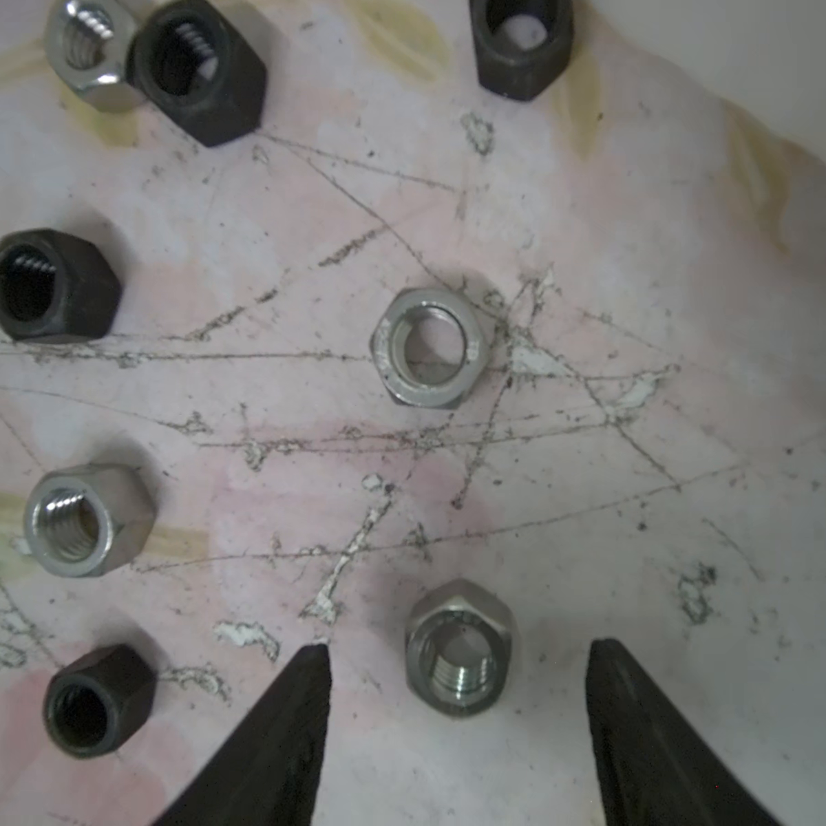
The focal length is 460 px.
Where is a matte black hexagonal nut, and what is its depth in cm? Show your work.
Position in the image: (513, 70)
Edges: (475, 50), (571, 50)
Span in pixels = 571 - 475 = 96 px
Physical span ≈ 2.0 cm
Distance from the camera = focal length · physical span / span in pixels = 460 · 2.0 / 96 = 9.6 cm
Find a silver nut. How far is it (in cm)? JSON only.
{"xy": [91, 506], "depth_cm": 11.4}
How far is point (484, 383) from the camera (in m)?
0.109
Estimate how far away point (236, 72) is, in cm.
10.1
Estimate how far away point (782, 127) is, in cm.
9.9
